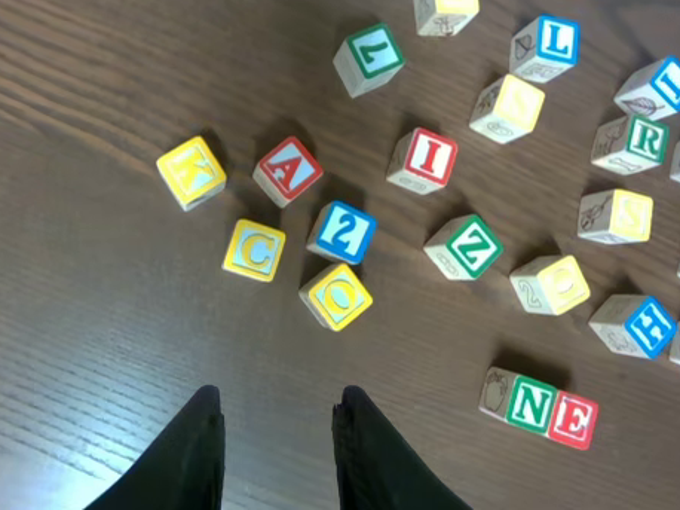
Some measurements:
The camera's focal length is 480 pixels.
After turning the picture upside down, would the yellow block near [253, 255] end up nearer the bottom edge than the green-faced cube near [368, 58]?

no

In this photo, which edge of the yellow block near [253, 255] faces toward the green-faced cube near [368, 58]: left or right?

right

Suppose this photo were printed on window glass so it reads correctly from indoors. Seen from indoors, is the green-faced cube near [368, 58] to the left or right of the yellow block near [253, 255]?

right

